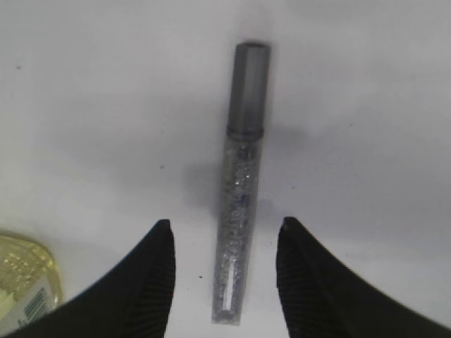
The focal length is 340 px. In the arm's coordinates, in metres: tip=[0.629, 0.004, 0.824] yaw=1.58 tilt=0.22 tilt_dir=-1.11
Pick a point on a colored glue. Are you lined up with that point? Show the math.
Colored glue: pixel (239, 212)
Spot straight below the gripper: (231, 200)
Gap right in the picture: about 0.004 m
Gap up in the picture: about -0.005 m
Picture right, in the arm's axes = (cos(yaw), sin(yaw)) = (cos(1.58), sin(1.58)) = (-0.009, 1.000)
Picture up, in the arm's axes = (-sin(yaw), cos(yaw)) = (-1.000, -0.009)
Move = gap right * picture right + gap up * picture up = 0.004 * (-0.009, 1.000) + (-0.005) * (-1.000, -0.009) = (0.005, 0.004) m
Goal = tip + move = (0.629, 0.004) + (0.005, 0.004) = (0.634, 0.008) m
Distance to move = sqrt(0.005^2 + 0.004^2) = 0.006 m
Lined up (within 0.02 m)? 0.006 < 0.02, so yes
